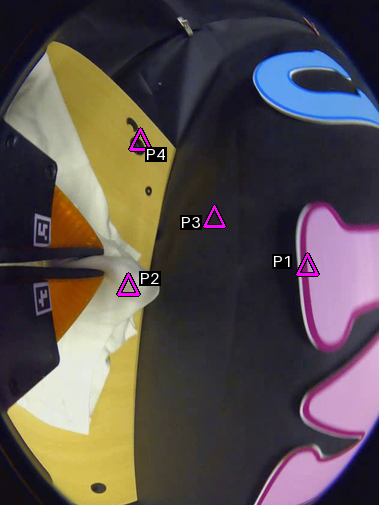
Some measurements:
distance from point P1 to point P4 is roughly 49 cm
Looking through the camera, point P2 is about 16 cm away.
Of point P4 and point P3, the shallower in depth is point P3.
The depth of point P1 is 13 cm.
